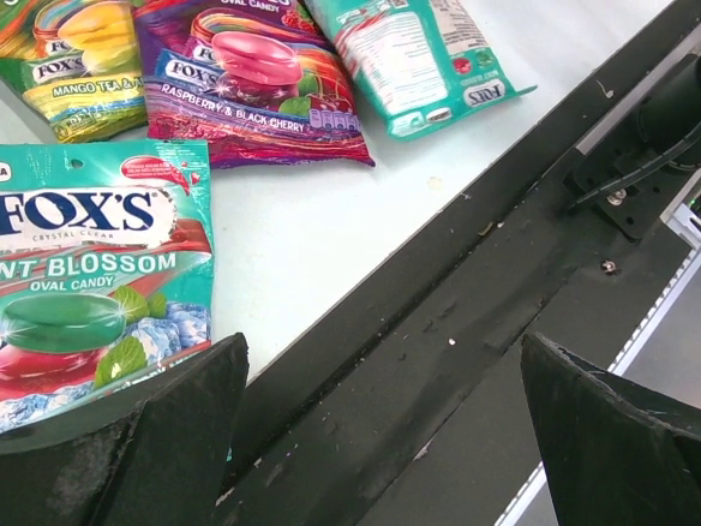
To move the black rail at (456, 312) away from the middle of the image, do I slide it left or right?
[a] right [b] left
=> a
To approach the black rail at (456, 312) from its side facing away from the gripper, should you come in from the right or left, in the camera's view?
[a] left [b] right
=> b
